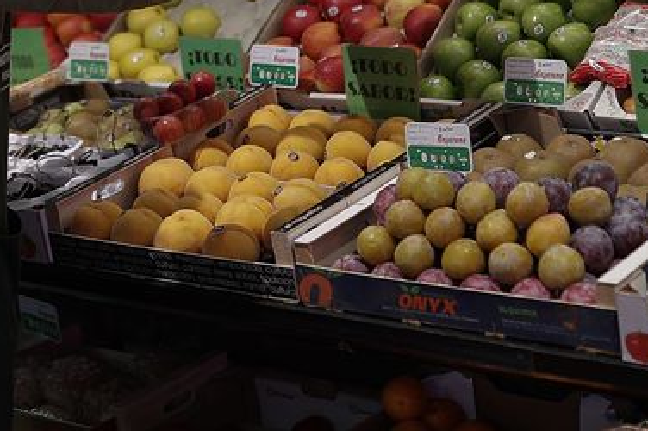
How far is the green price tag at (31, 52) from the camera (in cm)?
425.8
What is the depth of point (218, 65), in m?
3.742
